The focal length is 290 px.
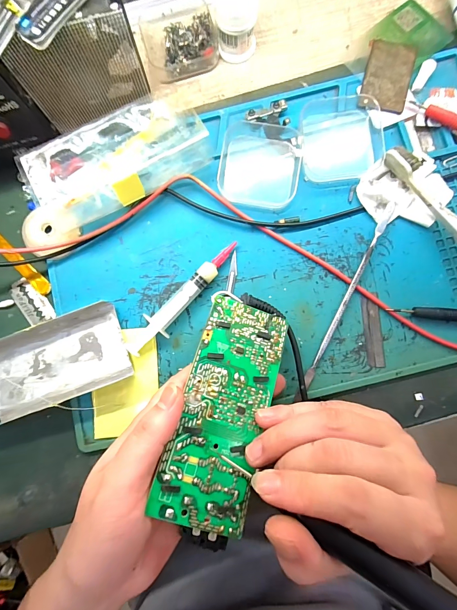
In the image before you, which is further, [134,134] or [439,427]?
[439,427]

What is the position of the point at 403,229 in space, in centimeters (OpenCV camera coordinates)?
(14.0, -6.0, 23.6)

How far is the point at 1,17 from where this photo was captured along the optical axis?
0.544ft

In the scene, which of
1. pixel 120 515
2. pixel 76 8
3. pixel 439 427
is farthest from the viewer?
pixel 439 427

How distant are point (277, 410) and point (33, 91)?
26.8 cm

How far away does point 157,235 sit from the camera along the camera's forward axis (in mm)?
246

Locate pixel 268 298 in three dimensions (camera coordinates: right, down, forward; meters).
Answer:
(0.032, -0.005, 0.236)

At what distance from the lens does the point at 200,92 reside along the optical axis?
26.1 cm

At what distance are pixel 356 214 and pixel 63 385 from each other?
10.65 inches

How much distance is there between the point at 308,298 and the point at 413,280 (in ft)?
0.275

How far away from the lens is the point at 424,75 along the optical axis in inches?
9.64

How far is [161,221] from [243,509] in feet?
0.697

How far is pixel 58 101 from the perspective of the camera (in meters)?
0.217

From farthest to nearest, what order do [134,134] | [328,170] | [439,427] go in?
[439,427] → [328,170] → [134,134]

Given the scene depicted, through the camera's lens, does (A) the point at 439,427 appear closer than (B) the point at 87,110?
No

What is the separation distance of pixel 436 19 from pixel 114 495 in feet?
1.410

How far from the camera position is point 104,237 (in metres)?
0.246

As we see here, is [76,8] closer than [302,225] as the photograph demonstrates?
Yes

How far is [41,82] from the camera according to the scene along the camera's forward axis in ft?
0.657

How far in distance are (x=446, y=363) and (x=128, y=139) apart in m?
0.290

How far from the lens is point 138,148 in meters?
0.212

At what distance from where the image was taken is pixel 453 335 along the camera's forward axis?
228mm

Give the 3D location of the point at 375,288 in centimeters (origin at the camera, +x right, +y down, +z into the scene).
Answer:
(11.6, -1.3, 23.3)
